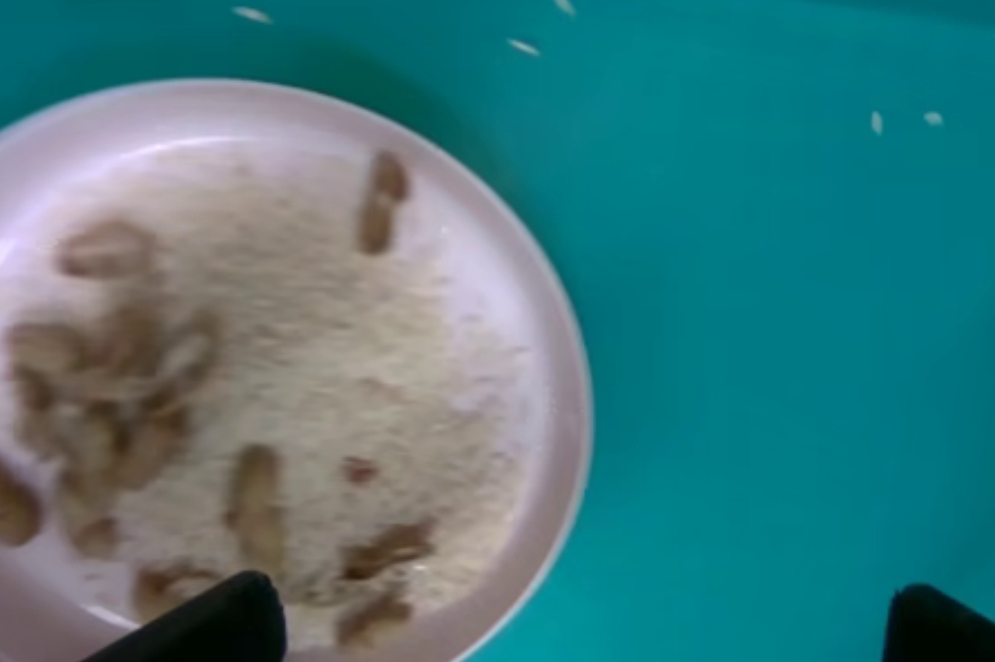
For alignment with the white bowl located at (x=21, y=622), is a rightward move of the end effector required?
(a) No
(b) Yes
Answer:
a
Would a 3 cm advance of the TCP along its approach vector fall short of the white bowl?
(a) Yes
(b) No
Answer:
a
